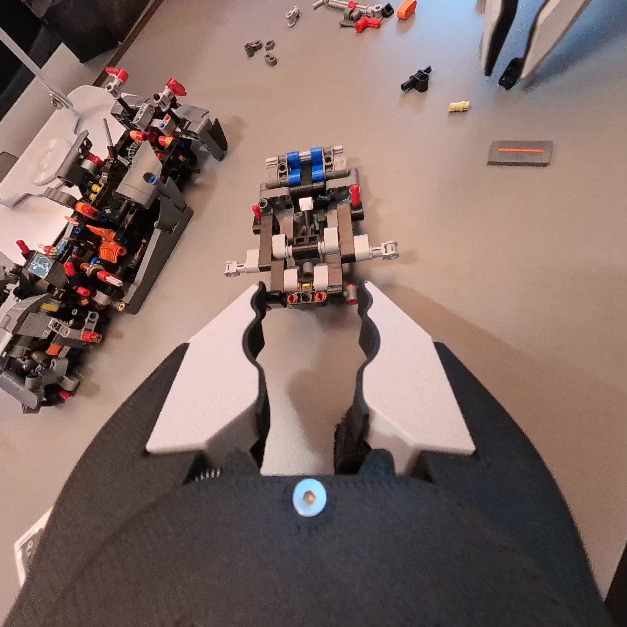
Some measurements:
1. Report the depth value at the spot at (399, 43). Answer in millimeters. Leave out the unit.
221
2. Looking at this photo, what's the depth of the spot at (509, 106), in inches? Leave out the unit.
7.1
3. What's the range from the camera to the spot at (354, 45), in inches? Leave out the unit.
9.2
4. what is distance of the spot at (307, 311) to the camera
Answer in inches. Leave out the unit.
7.1
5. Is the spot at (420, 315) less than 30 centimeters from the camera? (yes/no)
yes
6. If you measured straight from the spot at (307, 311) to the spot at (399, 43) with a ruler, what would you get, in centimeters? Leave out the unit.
23.8
